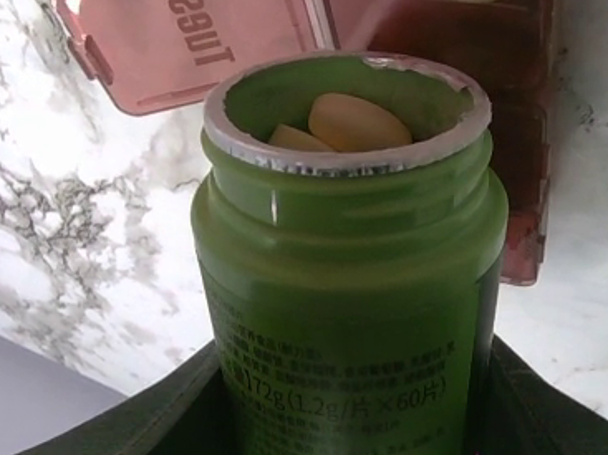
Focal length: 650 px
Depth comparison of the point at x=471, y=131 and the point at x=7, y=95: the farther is the point at x=7, y=95.
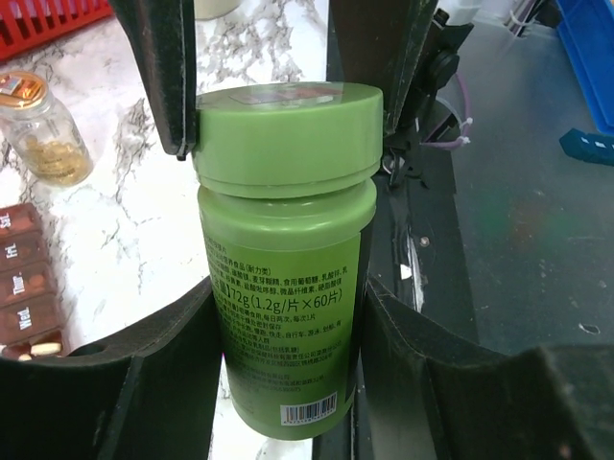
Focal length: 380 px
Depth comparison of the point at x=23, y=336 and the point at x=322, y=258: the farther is the point at x=23, y=336.
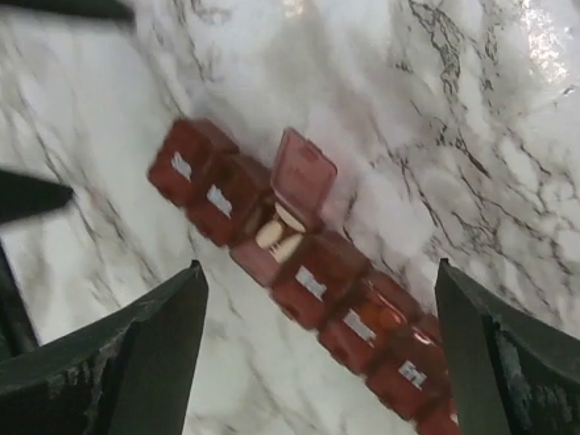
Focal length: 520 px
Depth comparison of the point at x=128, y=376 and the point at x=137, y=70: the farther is the point at x=137, y=70.
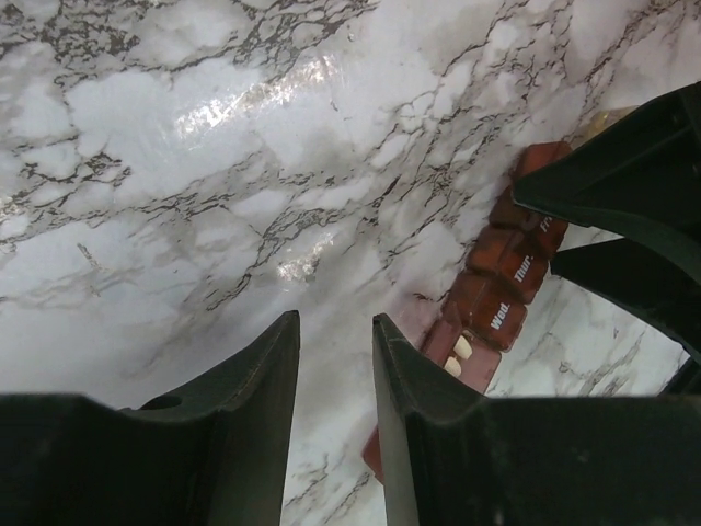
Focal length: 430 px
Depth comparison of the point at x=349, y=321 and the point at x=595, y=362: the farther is the point at x=595, y=362.
